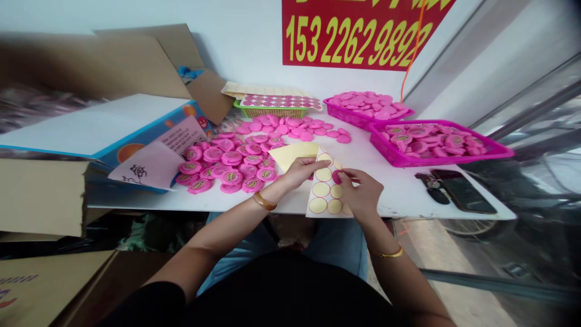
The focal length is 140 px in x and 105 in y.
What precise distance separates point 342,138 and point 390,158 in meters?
0.194

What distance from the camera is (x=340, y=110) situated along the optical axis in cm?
67.0

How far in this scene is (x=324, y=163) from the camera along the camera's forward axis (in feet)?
0.985

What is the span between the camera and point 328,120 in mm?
706

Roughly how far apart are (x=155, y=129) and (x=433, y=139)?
2.513 ft

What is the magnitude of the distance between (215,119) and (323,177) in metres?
0.532

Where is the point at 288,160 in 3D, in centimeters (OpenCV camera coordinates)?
(-1.5, -0.8, 38.3)

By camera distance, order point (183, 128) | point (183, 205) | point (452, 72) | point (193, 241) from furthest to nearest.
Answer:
point (452, 72) → point (183, 128) → point (183, 205) → point (193, 241)

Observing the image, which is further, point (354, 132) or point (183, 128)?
point (354, 132)

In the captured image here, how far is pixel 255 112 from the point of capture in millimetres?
668

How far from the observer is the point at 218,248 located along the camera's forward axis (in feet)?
0.820

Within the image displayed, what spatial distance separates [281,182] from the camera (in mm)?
292

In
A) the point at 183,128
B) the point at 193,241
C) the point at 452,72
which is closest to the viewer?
the point at 193,241

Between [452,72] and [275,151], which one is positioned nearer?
[275,151]

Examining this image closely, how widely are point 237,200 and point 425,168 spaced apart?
1.988ft

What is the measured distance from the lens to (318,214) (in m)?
0.294

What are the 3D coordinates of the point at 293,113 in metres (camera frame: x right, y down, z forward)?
(0.000, -0.304, 0.664)

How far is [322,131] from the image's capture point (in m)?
0.614

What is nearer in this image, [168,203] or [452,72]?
[168,203]

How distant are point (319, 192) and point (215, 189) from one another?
277 mm

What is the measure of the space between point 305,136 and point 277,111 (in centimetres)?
24.1

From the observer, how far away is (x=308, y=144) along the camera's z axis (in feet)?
1.210

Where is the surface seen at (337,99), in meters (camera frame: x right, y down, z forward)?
(0.205, -0.390, 0.662)
